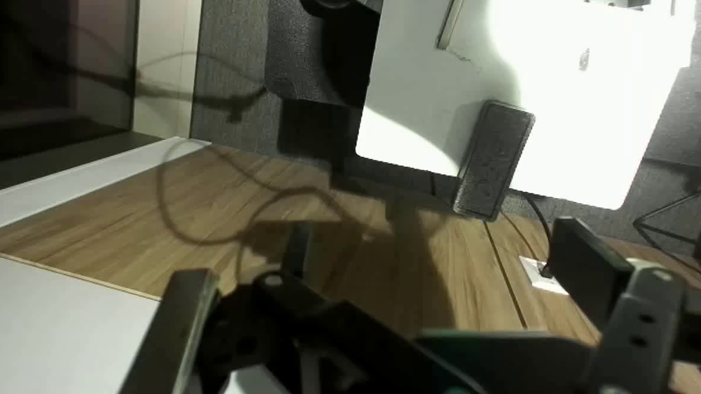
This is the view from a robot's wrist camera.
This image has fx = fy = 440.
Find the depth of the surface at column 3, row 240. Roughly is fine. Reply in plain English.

Approximately 0.78 meters.

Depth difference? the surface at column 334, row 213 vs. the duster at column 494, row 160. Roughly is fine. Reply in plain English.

By about 0.69 meters.

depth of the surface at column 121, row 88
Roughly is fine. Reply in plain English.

The surface at column 121, row 88 sits about 1.60 meters away.

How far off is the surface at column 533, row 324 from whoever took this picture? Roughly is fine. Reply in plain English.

I'd estimate 0.81 meters.

